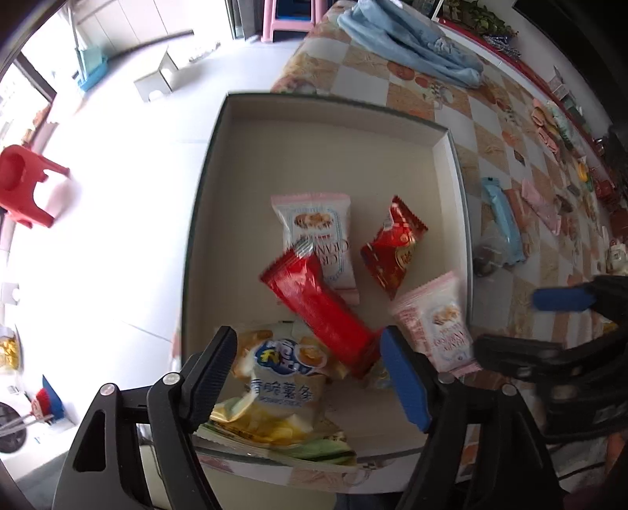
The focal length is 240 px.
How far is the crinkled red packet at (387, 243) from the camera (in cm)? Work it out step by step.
Actual size ≈ 3.2 cm
Edges: (374, 237), (411, 256)
Size in pixels = √((411 − 374)² + (256 − 237)²) = 42 px
Distance from the camera = focal length × actual size / size in pixels = 240 × 3.2 / 42 = 18.3 cm
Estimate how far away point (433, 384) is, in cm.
7.1
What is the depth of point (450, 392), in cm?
6.4
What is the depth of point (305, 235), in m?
0.170
